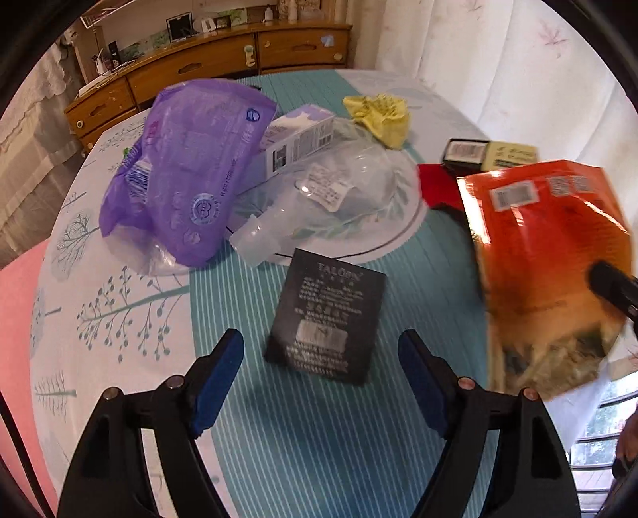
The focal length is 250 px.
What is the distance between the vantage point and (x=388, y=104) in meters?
0.20

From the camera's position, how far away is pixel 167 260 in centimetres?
15.9

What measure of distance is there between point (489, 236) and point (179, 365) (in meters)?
0.20

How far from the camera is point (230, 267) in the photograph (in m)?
0.16

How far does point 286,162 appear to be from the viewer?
0.20 m

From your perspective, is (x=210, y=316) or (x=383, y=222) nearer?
(x=210, y=316)

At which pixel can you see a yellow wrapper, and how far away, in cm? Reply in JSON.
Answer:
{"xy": [379, 116], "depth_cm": 20.5}

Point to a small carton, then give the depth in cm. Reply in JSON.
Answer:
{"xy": [295, 140], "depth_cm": 18.4}

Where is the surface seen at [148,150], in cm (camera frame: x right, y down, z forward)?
(-10.4, -7.4, 11.2)

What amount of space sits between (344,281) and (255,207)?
0.311 ft

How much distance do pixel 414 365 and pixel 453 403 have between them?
1.18 inches

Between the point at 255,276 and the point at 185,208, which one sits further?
the point at 255,276

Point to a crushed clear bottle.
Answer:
(319, 199)

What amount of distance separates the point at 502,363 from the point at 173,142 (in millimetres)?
243

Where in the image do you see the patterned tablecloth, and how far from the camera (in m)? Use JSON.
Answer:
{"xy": [120, 279], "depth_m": 0.152}

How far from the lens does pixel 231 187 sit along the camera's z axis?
146 millimetres

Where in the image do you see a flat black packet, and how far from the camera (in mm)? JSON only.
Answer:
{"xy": [327, 315], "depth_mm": 137}

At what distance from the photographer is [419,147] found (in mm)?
235

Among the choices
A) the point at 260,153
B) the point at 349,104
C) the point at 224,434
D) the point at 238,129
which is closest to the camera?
the point at 224,434

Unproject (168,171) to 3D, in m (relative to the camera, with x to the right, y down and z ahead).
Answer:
(-0.089, -0.059, 0.119)

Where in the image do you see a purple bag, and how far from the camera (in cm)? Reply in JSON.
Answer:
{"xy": [180, 167], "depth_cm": 12.2}

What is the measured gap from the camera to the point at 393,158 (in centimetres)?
22.1

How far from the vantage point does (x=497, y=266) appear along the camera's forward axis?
0.12 metres
